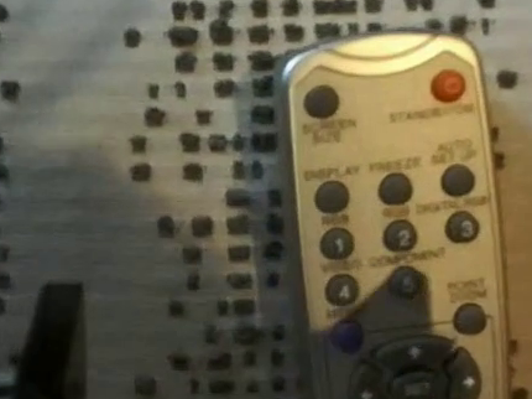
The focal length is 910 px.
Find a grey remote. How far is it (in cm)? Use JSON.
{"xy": [380, 92], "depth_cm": 19.6}
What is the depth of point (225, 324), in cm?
22.1
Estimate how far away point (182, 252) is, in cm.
22.0
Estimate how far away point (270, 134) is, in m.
0.22
